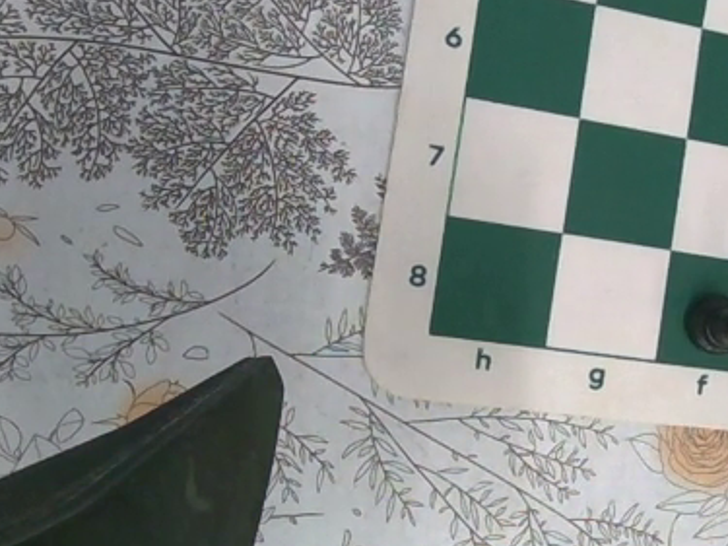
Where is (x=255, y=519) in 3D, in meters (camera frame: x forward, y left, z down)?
(0.143, 0.017, 0.040)

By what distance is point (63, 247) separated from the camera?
0.847 feet

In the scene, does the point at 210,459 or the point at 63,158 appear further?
the point at 63,158

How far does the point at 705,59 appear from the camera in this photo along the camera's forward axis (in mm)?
259

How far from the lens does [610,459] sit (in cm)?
26.2

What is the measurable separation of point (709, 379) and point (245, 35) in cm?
18.1

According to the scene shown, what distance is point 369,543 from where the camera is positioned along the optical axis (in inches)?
10.28

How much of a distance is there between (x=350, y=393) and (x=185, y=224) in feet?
0.228

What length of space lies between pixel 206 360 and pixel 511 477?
0.327 feet

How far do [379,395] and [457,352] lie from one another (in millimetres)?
27

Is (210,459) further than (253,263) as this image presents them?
No

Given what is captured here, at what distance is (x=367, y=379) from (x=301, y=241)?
46 millimetres

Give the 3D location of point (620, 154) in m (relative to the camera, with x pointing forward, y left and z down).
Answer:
(0.259, -0.082, -0.038)

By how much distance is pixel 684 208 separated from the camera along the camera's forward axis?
0.260 m

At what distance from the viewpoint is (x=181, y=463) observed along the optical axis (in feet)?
0.370

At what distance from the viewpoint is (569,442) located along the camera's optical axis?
0.262 m

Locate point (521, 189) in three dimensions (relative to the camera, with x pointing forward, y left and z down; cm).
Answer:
(25.9, -5.0, -2.6)

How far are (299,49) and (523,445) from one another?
14.0cm

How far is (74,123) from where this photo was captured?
258 millimetres

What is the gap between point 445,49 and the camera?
25.8cm

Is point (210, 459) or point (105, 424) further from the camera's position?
point (105, 424)
